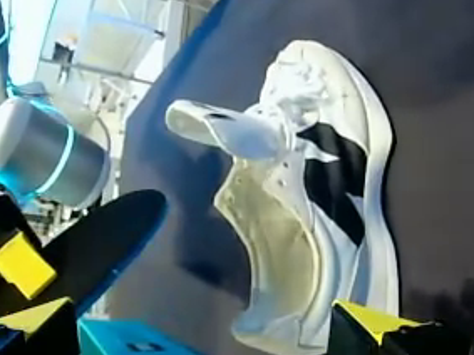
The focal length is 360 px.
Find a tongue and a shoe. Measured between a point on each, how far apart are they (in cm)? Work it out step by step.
Tongue: pixel (247, 138), depth ≈ 23.4 cm
Shoe: pixel (298, 196), depth ≈ 22.9 cm
Gap in the image plane ≈ 5.2 cm
Depth gap = 23.4 - 22.9 = 0.5 cm
Total distance = √(gap in the image plane² + depth gap²) = √(5.2² + 0.5²) = 5.2 cm
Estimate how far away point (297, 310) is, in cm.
21.4
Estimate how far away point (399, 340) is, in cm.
7.0
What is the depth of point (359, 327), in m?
0.09
